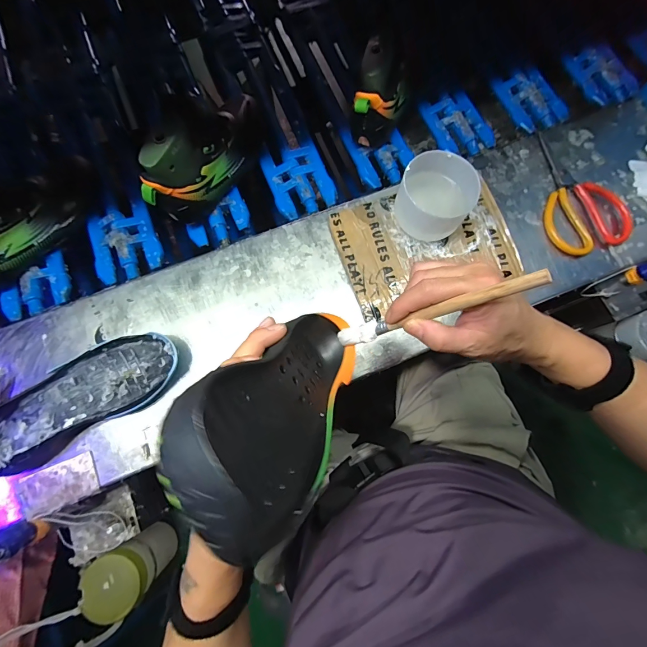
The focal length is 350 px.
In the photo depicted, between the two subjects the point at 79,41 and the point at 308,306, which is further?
the point at 79,41

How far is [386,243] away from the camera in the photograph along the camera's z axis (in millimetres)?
473

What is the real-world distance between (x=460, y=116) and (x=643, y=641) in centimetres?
64.4

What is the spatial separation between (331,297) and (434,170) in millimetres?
216

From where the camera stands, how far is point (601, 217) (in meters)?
0.499

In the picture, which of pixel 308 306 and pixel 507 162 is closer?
pixel 308 306

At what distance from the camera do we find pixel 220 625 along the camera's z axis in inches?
10.73

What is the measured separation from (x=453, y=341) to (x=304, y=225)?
0.965ft

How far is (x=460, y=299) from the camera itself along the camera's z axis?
0.256 m

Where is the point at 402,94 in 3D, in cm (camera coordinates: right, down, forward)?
(12.0, -34.8, 52.5)

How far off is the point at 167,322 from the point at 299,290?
17.9cm

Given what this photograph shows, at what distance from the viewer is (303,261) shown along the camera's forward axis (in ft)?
1.563

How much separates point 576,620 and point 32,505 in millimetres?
529

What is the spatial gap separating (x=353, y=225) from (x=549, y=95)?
1.469 feet

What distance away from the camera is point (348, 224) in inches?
18.95

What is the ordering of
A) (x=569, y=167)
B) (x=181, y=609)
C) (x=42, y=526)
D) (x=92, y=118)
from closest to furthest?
(x=181, y=609), (x=42, y=526), (x=569, y=167), (x=92, y=118)

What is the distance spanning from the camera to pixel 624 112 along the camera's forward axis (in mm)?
550

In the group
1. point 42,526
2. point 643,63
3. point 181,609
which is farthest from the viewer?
point 643,63

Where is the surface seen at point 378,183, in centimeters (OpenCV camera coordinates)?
(8.6, -22.1, 54.6)

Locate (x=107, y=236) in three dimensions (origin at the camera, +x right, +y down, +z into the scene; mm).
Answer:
(-326, -132, 521)

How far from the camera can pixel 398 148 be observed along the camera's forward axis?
564mm

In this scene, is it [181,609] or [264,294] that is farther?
[264,294]

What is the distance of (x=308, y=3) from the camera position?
63.7 centimetres
